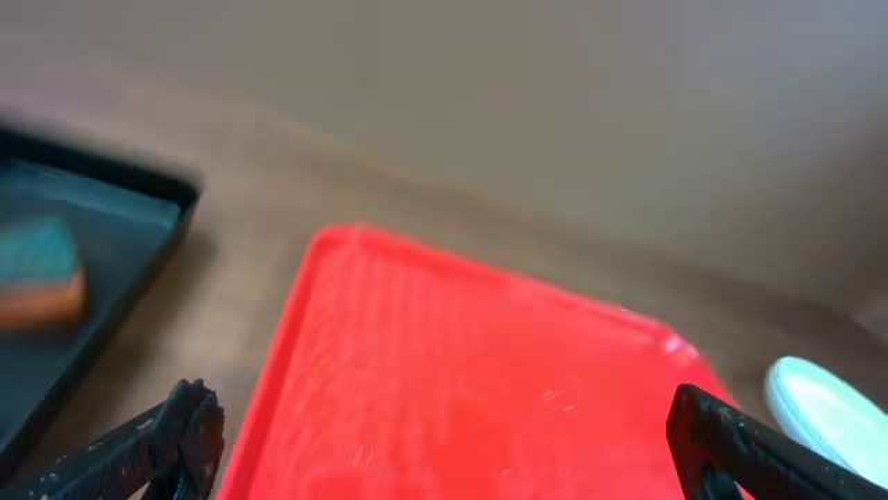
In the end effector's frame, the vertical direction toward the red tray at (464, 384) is down.
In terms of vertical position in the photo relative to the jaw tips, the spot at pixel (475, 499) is further down.
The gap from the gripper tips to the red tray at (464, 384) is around 23.9 cm.
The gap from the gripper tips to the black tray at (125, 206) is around 33.2 cm.
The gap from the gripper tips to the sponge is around 24.6 cm.
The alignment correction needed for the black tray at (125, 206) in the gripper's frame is 23.2 cm to the left and 4.1 cm down.
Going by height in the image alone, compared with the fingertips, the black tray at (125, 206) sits higher.
